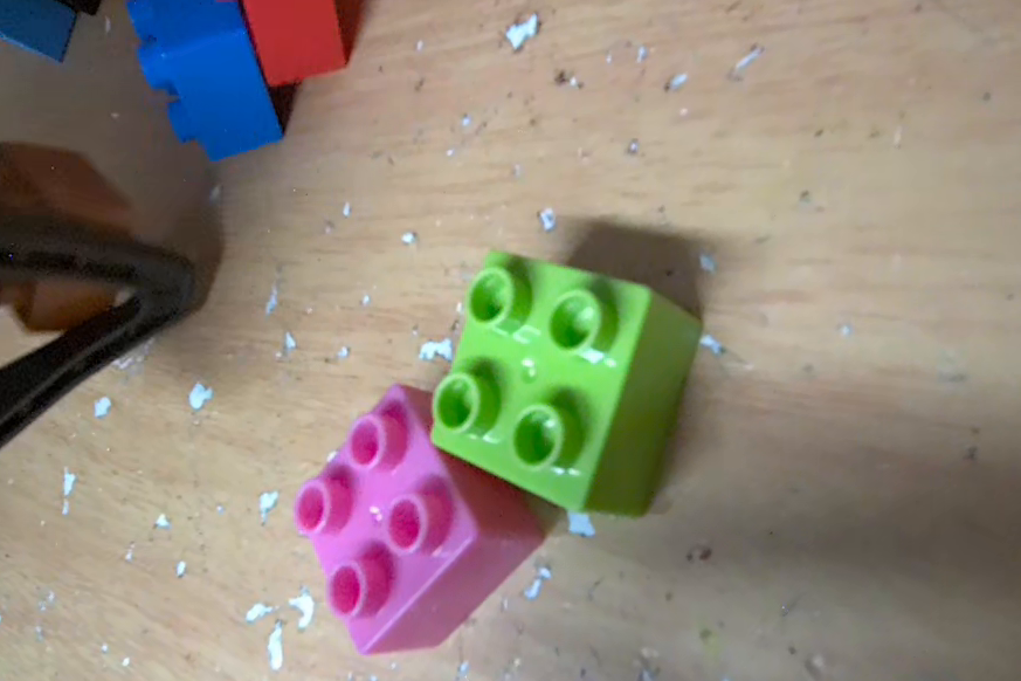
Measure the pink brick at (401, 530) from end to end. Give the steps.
Real span ≈ 3.5 cm
Edges: (333, 458), (475, 609)
Span in the image = √((475 - 333)² + (609 - 458)²) = 207 px
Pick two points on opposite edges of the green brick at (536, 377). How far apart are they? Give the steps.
Real span ≈ 3.5 cm
Edges: (455, 354), (675, 418)
Span in the image = √((675 - 455)² + (418 - 354)²) = 229 px
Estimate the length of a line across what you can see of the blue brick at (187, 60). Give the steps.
Real span ≈ 2.5 cm
Edges: (144, 75), (250, 39)
Span in the image = √((250 - 144)² + (75 - 39)²) = 112 px
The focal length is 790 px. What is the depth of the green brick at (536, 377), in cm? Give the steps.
Distance = focal length · real span / span in the image = 790 · 3.5 / 229 = 12.1 cm
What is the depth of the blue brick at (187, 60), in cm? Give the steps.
Distance = focal length · real span / span in the image = 790 · 2.5 / 112 = 17.6 cm
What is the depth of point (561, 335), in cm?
11.4
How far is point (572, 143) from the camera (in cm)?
14.4
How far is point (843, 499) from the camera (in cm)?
10.7
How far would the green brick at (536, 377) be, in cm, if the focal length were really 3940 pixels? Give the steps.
Distance = focal length · real span / span in the image = 3940 · 3.5 / 229 = 60.2 cm
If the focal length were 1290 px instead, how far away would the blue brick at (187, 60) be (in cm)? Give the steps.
Distance = focal length · real span / span in the image = 1290 · 2.5 / 112 = 28.8 cm
